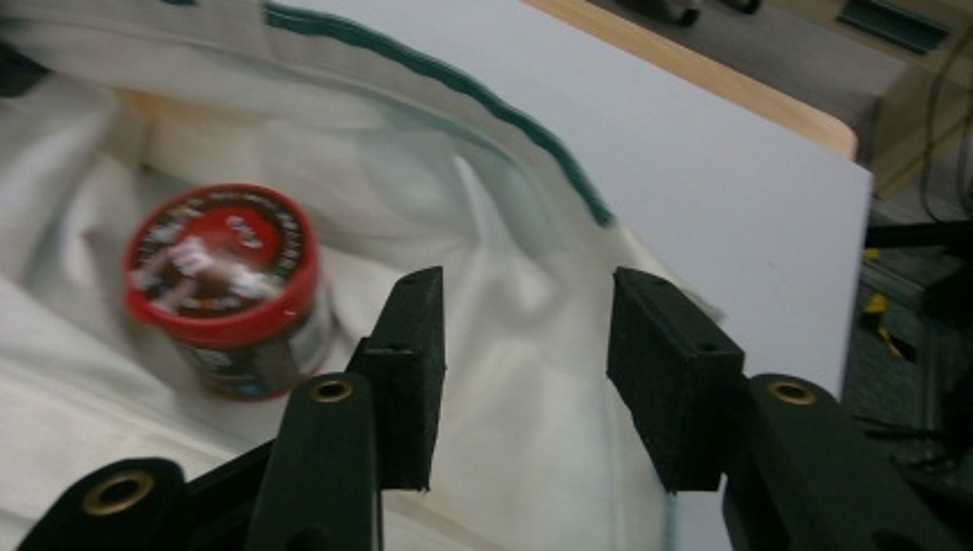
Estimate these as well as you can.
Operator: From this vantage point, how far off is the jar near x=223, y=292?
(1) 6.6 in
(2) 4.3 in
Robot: (1) 6.6 in
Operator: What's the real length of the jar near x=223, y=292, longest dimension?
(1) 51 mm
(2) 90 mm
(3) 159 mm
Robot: (2) 90 mm
